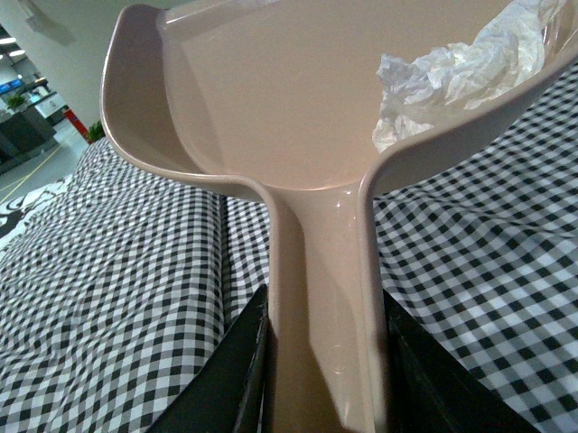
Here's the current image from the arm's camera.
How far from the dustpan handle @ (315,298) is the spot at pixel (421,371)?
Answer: Somewhere around 34 millimeters.
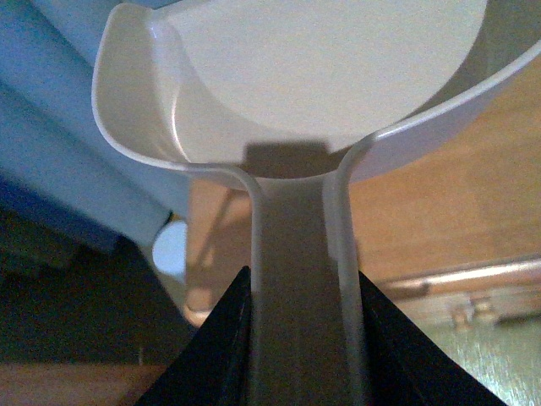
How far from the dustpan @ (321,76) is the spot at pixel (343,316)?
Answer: Somewhere around 141 millimeters.
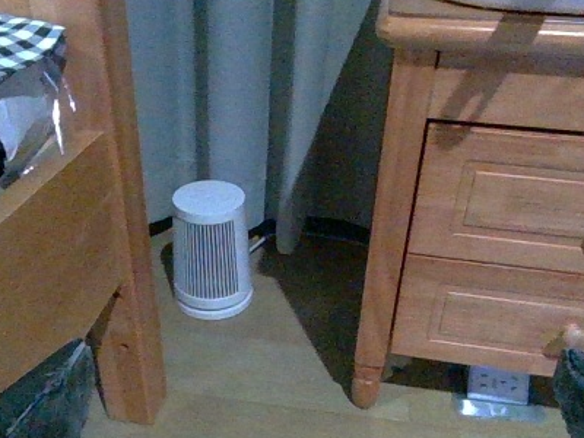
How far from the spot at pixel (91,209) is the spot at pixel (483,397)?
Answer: Somewhere around 567 millimeters.
